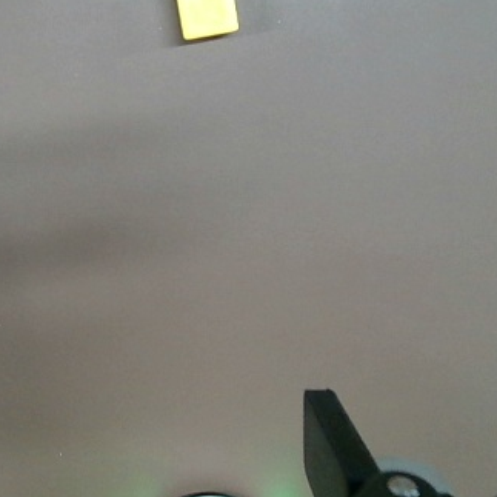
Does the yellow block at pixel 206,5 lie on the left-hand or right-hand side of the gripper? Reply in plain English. Right, that's it.
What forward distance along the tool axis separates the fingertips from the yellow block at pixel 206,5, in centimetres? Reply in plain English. About 38.1 cm.
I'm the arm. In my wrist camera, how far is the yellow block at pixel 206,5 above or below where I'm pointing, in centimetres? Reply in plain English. Go 17.4 cm up.
